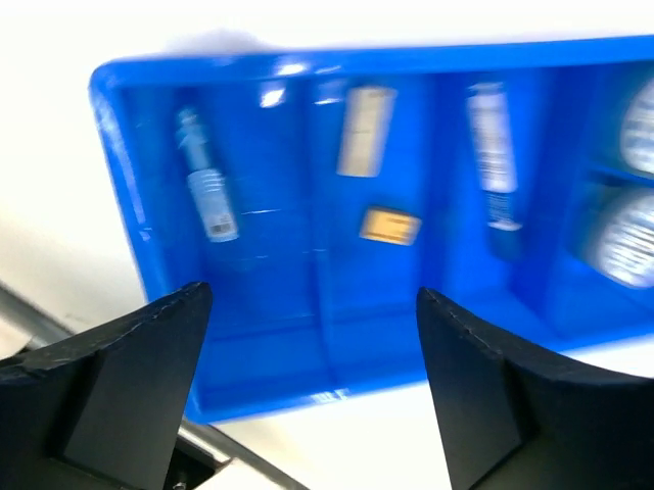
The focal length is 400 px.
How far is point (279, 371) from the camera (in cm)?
26.0
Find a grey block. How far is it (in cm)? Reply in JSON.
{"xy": [366, 117], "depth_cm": 24.8}
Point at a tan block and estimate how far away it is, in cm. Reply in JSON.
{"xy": [390, 225], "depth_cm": 28.3}
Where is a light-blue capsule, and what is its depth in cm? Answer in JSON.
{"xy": [205, 186], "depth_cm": 24.4}
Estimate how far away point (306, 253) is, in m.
0.293
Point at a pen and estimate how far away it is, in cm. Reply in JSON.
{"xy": [494, 163], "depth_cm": 27.8}
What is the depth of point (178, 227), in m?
0.230
